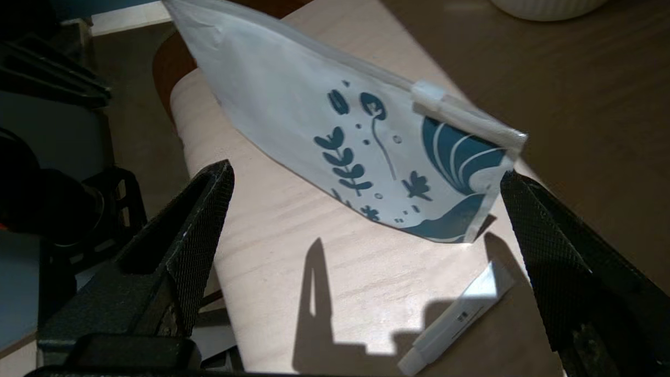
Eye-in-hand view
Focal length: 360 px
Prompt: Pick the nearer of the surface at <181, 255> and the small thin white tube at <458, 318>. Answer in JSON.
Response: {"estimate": "surface at <181, 255>"}

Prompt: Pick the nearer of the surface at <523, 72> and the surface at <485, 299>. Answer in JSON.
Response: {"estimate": "surface at <485, 299>"}

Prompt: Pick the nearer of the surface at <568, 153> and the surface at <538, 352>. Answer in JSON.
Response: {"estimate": "surface at <538, 352>"}

